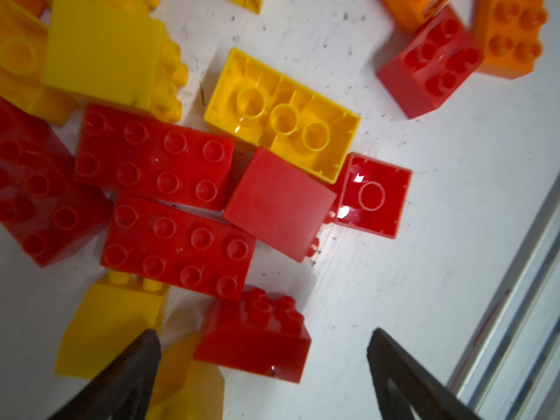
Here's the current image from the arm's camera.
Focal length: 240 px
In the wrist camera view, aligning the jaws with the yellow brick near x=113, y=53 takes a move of 2 inches to the left and 4 inches up.
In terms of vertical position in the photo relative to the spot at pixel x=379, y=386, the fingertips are further up.
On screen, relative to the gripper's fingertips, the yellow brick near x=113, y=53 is higher.
